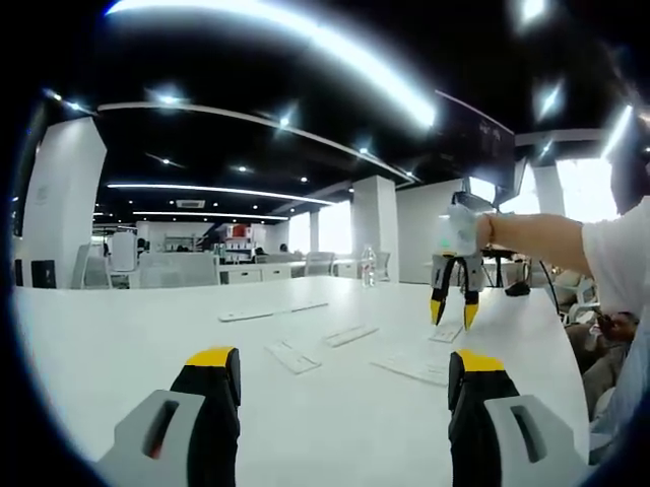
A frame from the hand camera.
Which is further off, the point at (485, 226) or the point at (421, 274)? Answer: the point at (421, 274)
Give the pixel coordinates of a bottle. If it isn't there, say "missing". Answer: (367, 268)
